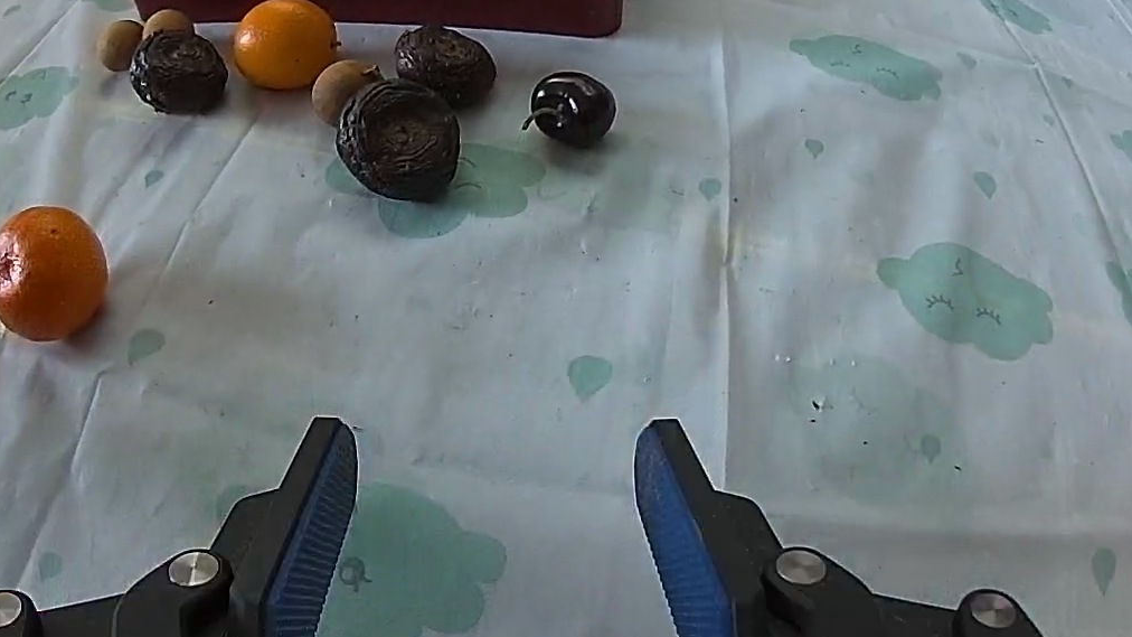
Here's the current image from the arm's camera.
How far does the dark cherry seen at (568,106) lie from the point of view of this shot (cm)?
22 cm
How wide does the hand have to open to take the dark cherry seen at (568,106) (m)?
0.03 m
